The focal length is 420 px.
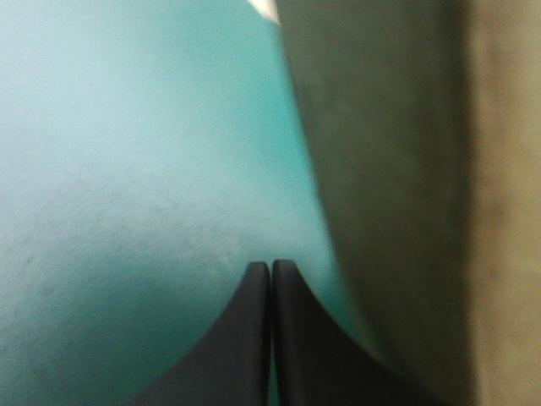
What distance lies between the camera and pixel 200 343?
0.077 meters

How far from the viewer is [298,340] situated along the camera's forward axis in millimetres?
77

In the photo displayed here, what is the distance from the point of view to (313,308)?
8.9 cm

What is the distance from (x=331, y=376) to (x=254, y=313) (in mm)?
26

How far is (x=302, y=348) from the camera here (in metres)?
0.074

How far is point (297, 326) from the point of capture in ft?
0.268

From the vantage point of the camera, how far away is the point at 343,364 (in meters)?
0.068

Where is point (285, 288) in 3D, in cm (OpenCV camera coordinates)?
(0.4, 2.5, 9.7)

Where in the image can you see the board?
(397, 169)

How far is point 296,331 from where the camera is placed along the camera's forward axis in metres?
0.080

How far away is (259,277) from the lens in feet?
0.344

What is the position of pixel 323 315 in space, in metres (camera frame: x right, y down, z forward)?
(0.012, 0.027, 0.086)
